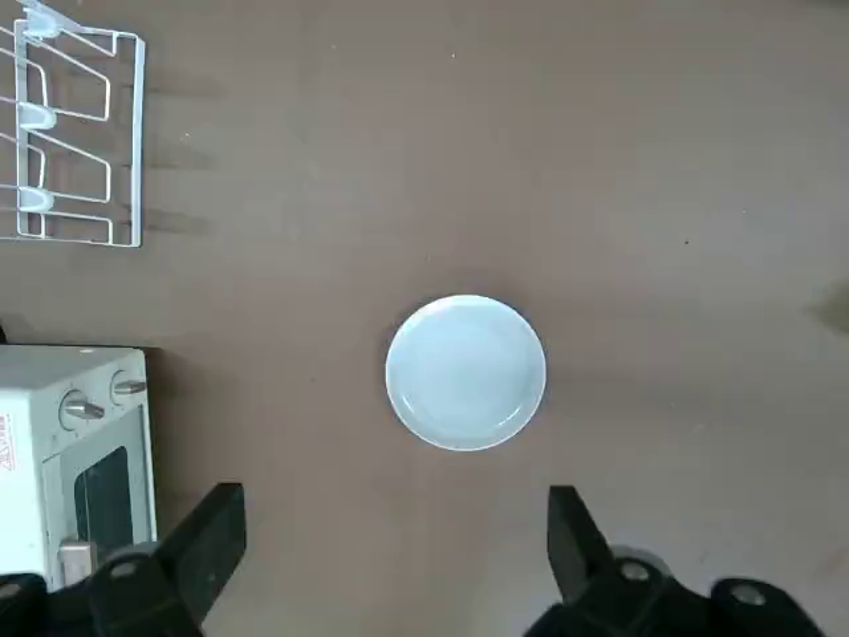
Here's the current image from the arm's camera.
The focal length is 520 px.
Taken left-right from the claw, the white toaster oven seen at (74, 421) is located 31.6 cm left.
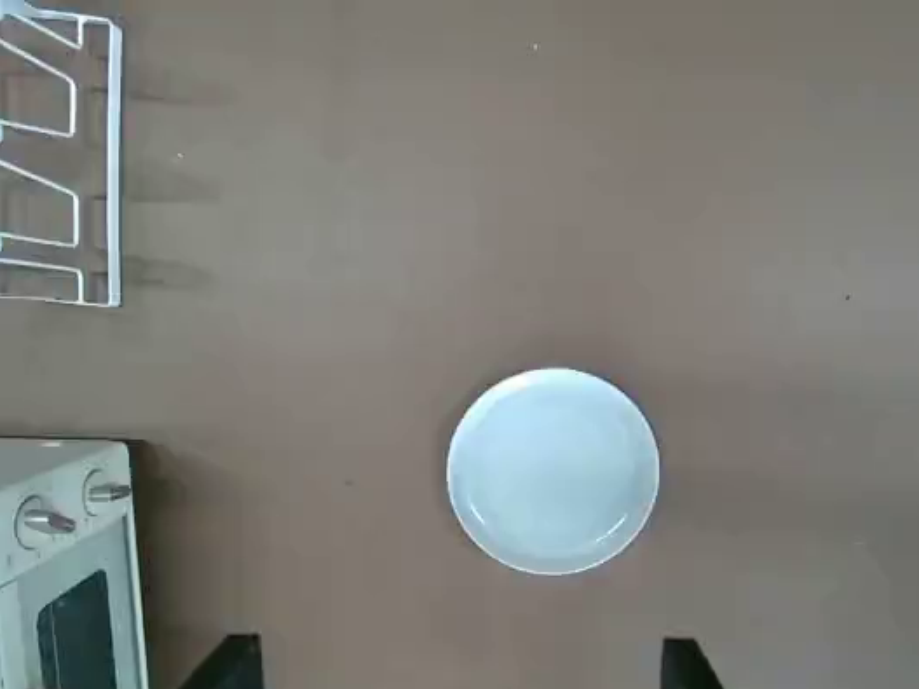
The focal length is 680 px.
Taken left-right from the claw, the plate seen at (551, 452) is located 4.5 cm right.
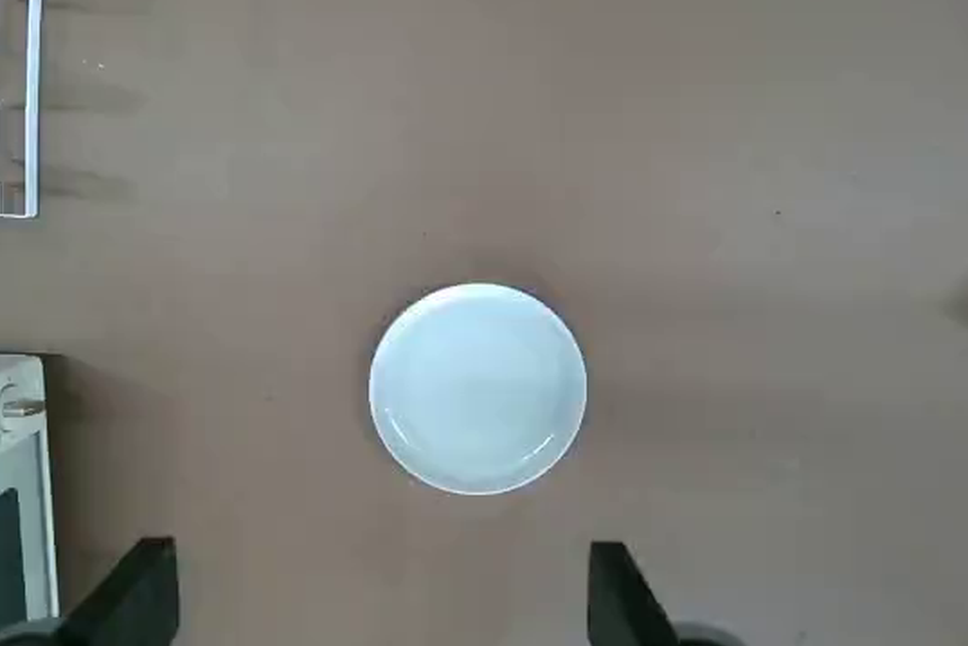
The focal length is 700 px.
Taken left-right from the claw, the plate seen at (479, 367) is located 4.8 cm right.
